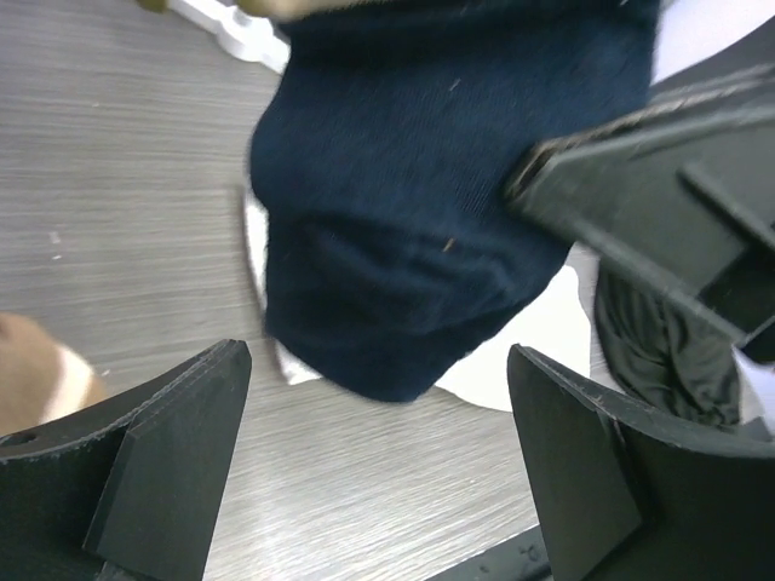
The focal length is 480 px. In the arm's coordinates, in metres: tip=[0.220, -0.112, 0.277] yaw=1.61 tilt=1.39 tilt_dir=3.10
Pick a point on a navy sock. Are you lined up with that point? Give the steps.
Navy sock: at (412, 242)
Going straight down, the gripper lands at: (377, 351)
Offset right in the image: about -0.019 m, ignoring height (the point only appears right of the landing spot because of the viewpoint)
Offset up in the image: about -0.002 m
Image right, in the arm's axes = (cos(yaw), sin(yaw)) = (cos(1.61), sin(1.61)) = (-0.039, 0.999)
Image up, in the arm's axes = (-sin(yaw), cos(yaw)) = (-0.999, -0.039)
Move = offset right * image right + offset up * image up = -0.019 * (-0.039, 0.999) + (-0.002) * (-0.999, -0.039) = (0.003, -0.019) m
Target = tip + move = (0.220, -0.112) + (0.003, -0.019) = (0.223, -0.131) m
Distance to move = sqrt(0.003^2 + (-0.019)^2) = 0.019 m
Lined up (within 0.02 m)? 0.019 < 0.02, so yes
